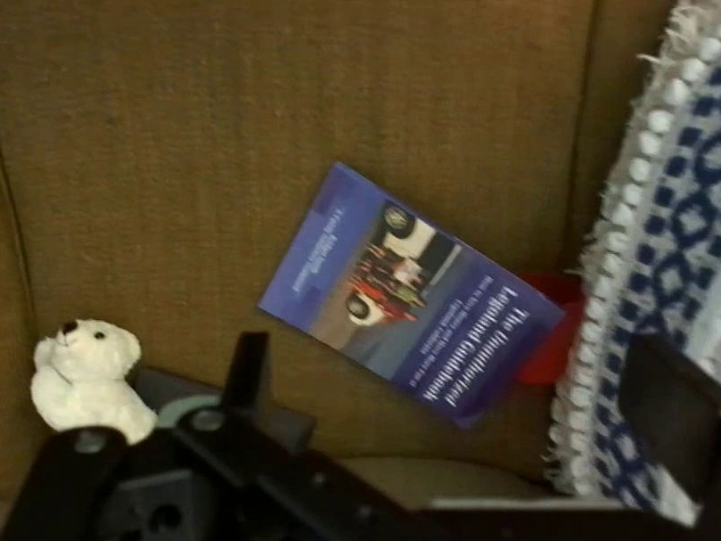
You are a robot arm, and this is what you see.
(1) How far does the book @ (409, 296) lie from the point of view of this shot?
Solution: 58.7 centimeters from the camera.
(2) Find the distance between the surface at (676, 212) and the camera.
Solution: Looks like 47.4 centimeters.
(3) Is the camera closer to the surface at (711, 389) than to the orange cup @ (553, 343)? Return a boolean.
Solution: true
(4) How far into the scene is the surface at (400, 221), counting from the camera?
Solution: It's about 56.5 centimeters away.
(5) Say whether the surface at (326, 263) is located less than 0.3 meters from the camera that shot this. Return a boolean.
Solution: false
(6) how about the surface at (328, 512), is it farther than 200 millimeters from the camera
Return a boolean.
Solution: false
